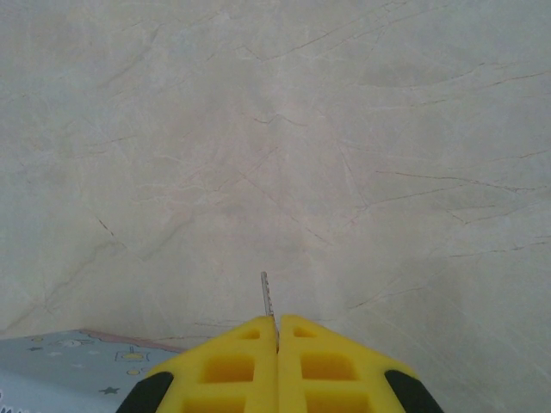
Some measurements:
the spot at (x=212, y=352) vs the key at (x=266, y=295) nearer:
spot at (x=212, y=352)
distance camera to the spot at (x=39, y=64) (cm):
28
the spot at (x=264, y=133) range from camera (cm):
18
